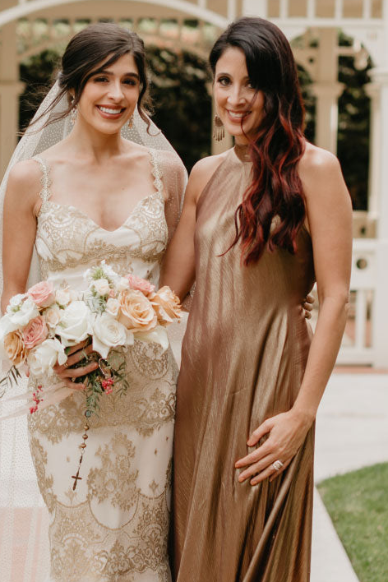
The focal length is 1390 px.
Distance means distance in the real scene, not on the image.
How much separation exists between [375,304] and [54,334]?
7269 millimetres

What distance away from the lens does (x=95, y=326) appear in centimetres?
339

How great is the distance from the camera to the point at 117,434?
3687mm

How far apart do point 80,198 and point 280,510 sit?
961 millimetres

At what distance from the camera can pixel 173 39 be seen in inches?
562

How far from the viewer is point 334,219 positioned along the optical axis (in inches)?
137

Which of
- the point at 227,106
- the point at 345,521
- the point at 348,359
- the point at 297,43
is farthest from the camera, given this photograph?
the point at 297,43

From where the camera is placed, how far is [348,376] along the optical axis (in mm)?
10294

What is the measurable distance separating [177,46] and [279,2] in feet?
12.5

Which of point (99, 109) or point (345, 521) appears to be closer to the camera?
point (99, 109)

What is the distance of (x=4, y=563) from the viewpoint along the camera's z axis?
421 cm

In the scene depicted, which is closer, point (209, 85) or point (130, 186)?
point (130, 186)

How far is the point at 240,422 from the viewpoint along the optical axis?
11.6ft

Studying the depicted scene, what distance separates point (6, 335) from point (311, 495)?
87 centimetres

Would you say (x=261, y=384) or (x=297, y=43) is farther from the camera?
(x=297, y=43)

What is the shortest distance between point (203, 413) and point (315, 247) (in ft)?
1.72

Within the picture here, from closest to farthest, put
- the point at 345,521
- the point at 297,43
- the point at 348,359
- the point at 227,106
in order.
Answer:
1. the point at 227,106
2. the point at 345,521
3. the point at 348,359
4. the point at 297,43

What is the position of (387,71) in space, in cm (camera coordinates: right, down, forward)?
(143, -162, 1025)

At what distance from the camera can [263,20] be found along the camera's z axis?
351 cm

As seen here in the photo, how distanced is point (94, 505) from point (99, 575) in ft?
0.58

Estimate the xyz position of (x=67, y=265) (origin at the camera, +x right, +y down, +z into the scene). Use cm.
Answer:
(-33, -7, 368)

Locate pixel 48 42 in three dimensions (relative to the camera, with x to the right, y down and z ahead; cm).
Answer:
(-149, -255, 1412)

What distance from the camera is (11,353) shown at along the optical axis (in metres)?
3.51
